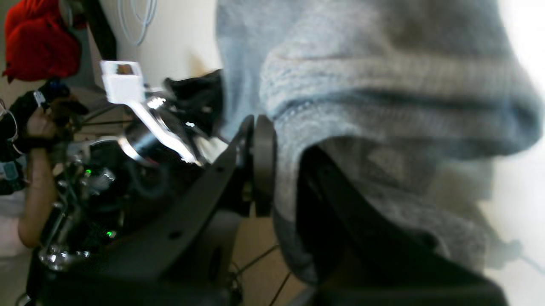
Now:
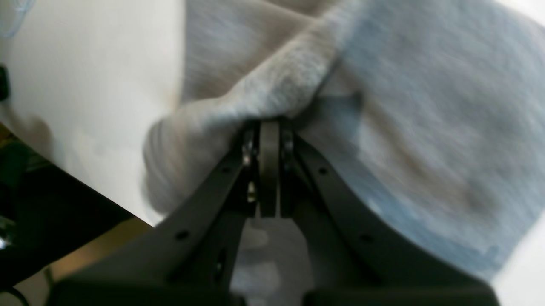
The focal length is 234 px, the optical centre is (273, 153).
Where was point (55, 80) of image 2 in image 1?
[169, 63]
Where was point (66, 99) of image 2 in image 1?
[173, 75]
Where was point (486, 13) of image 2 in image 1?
out of view
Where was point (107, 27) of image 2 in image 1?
[196, 17]
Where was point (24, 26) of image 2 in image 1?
[156, 32]
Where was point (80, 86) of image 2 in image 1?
[181, 62]
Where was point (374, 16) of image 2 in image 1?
out of view
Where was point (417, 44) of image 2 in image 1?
out of view
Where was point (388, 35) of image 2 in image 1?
out of view
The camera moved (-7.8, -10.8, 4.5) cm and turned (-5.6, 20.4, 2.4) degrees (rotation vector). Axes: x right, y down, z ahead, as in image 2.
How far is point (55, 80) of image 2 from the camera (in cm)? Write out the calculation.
In image 1: (169, 63)
Lens distortion: small
Without the rotation = (169, 63) rotated by (5.6, -20.4, -2.4) degrees = (28, 12)
Parallax in y = 12 − 80 = -68 px
Pixels from centre = 12 − 153 = -141 px
Depth = (focal length × move down − pixels from centre × move ahead) ÷ parallax = (234 × (-10.8) − (-141) × 4.5) ÷ (-68) = (-2527.2 − (-634.5)) ÷ (-68) = -1892.7 ÷ (-68) = 27.8 cm
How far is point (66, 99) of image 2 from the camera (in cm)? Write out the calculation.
In image 1: (173, 75)
Lens distortion: small
Without the rotation = (173, 75) rotated by (5.6, -20.4, -2.4) degrees = (37, 30)
Parallax in y = 30 − 99 = -69 px
Pixels from centre = 30 − 153 = -123 px
Depth = (focal length × move down − pixels from centre × move ahead) ÷ parallax = (234 × (-10.8) − (-123) × 4.5) ÷ (-69) = (-2527.2 − (-553.5)) ÷ (-69) = -1973.7 ÷ (-69) = 28.6 cm
